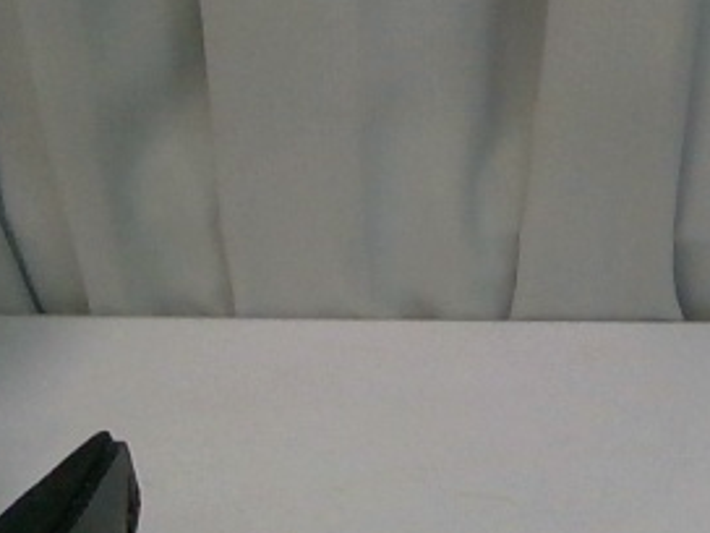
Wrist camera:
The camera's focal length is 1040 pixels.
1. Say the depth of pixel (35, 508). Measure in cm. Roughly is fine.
Somewhere near 9 centimeters.
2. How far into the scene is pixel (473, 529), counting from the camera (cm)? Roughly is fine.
Depth: 43 centimeters.
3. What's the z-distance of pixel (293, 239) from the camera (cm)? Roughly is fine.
50 centimeters, roughly.
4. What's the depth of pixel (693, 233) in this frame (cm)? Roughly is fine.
Maybe 49 centimeters.
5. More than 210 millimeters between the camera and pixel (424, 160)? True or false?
true
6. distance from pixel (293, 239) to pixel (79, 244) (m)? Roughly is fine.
Close to 0.11 meters.
